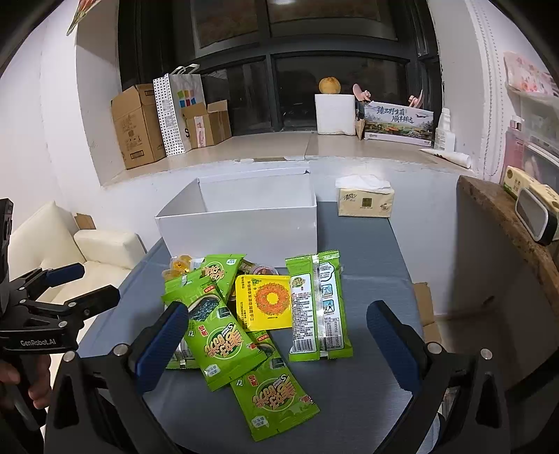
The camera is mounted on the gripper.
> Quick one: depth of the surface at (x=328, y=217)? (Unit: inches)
Roughly 20.2 in.
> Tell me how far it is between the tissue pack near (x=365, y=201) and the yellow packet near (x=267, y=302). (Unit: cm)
Roughly 33.4 cm.
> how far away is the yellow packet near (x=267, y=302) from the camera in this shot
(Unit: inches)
Roughly 11.5 in.
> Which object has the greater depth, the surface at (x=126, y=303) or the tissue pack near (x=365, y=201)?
The tissue pack near (x=365, y=201).
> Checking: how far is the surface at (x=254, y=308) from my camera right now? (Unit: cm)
Roughly 28.5 cm.
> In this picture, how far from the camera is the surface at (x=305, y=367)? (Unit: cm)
Roughly 23.3 cm.
